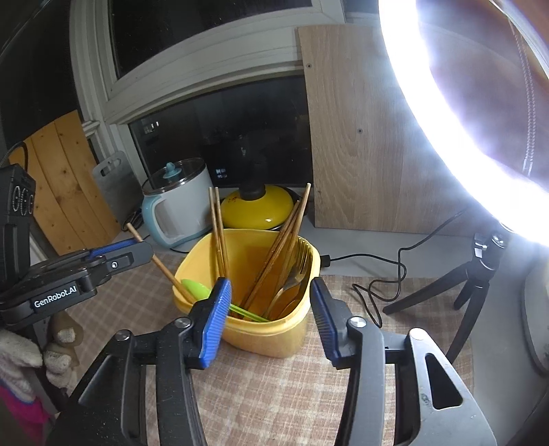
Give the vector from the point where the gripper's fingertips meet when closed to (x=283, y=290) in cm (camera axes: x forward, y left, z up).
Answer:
(11.0, -1.3, -3.6)

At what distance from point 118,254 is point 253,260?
165mm

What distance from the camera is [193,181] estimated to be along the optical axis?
416mm

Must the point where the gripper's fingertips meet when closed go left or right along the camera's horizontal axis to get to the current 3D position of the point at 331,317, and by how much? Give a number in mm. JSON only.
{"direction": "right", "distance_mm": 25}

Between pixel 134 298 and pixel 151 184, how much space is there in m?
0.257

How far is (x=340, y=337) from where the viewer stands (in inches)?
2.76

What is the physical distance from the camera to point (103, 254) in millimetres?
126

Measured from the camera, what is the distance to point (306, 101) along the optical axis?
0.393 metres

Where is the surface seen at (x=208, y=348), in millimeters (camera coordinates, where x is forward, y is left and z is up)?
(69, 24, -46)

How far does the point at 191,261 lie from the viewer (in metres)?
0.227

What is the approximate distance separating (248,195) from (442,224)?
412 millimetres

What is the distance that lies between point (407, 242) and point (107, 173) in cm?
84.1

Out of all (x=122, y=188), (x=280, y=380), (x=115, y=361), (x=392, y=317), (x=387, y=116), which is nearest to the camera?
(x=115, y=361)

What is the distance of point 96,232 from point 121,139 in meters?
0.317

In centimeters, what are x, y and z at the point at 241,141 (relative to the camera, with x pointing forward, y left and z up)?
(50.4, 7.4, 22.0)

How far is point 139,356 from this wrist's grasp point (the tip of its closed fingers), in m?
0.088

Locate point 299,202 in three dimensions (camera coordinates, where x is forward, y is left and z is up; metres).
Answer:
(0.215, -0.029, 0.026)

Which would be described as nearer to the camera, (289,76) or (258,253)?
(258,253)

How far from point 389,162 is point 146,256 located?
38.6 centimetres

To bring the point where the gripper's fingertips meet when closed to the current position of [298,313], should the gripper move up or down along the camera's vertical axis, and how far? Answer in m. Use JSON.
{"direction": "down", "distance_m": 0.032}

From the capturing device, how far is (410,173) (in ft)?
1.044

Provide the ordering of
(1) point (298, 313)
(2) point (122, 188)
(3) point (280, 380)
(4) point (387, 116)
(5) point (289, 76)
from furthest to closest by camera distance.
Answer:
1. (2) point (122, 188)
2. (5) point (289, 76)
3. (4) point (387, 116)
4. (3) point (280, 380)
5. (1) point (298, 313)

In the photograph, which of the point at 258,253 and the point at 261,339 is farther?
the point at 258,253

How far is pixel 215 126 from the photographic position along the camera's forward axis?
1.607ft

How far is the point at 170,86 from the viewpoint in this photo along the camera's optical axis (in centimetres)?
37.3

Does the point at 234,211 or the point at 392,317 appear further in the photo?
the point at 234,211

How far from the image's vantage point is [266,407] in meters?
0.194
